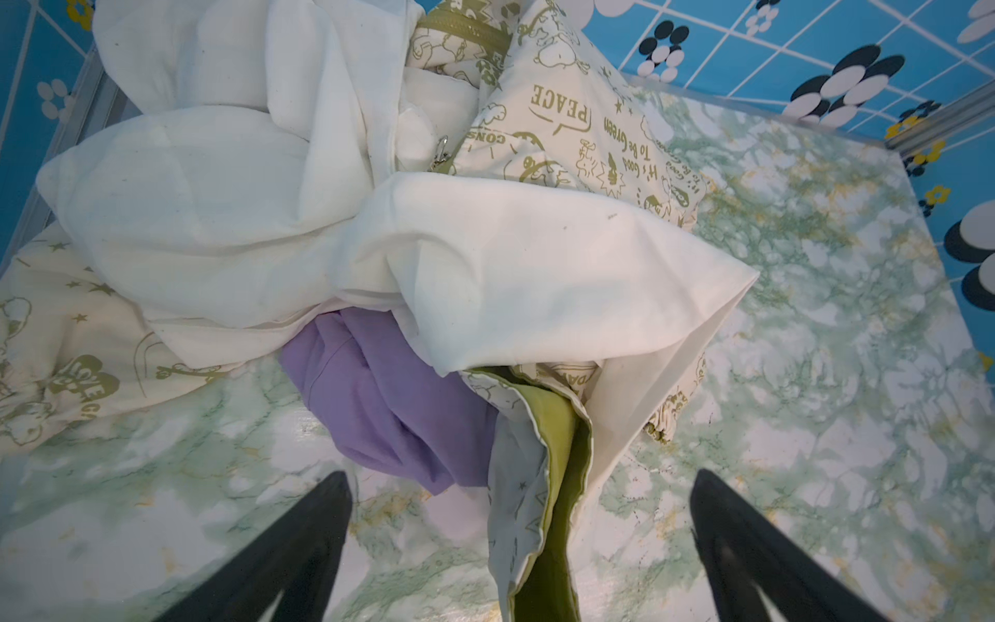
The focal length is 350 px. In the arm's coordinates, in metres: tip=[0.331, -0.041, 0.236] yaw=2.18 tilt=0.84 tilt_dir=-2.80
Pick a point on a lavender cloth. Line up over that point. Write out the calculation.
Lavender cloth: pixel (406, 420)
Going straight down, the gripper lands at: (444, 451)
Gap right in the image ≈ -0.027 m
Gap up in the image ≈ 0.019 m
Image right, in the arm's axes = (cos(yaw), sin(yaw)) = (cos(2.18), sin(2.18)) = (-0.572, 0.820)
Image up, in the arm's axes = (-sin(yaw), cos(yaw)) = (-0.820, -0.572)
Move = gap right · image right + gap up · image up = -0.027 · (-0.572, 0.820) + 0.019 · (-0.820, -0.572) = (0.000, -0.033) m
Target = tip + move = (0.331, -0.041) + (0.000, -0.033) = (0.331, -0.074) m
Length of the move = √(0.000² + (-0.033)²) = 0.033 m
Lined up already (within 0.02 m)? 0.033 ≥ 0.02, so no
